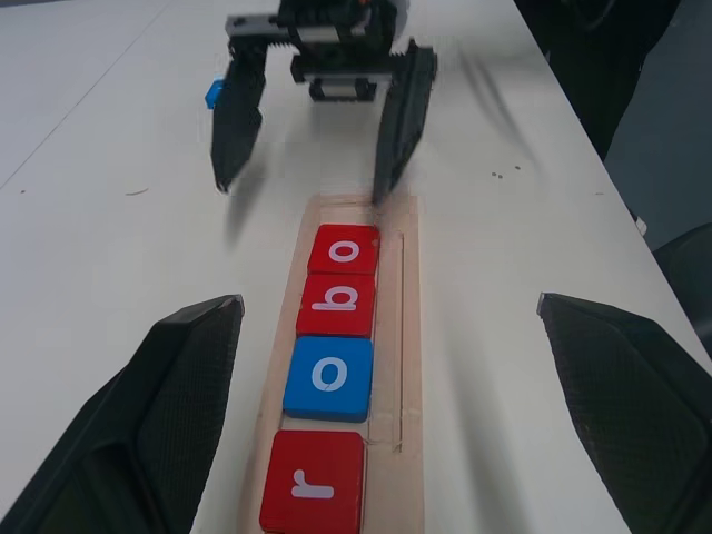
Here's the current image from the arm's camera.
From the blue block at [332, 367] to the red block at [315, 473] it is 38 millimeters.
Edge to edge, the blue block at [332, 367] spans 31 millimeters.
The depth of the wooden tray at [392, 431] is 152 millimeters.
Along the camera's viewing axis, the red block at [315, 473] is 140 millimeters out.
